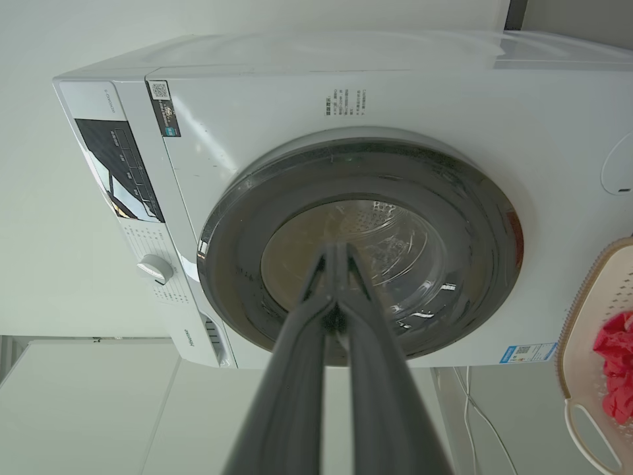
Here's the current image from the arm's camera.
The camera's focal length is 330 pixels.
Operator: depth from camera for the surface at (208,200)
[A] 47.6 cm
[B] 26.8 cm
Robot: [A]
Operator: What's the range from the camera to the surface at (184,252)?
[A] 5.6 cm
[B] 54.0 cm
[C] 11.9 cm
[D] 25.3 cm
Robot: [B]
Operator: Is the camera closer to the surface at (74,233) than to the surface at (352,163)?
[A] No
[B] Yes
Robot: [A]
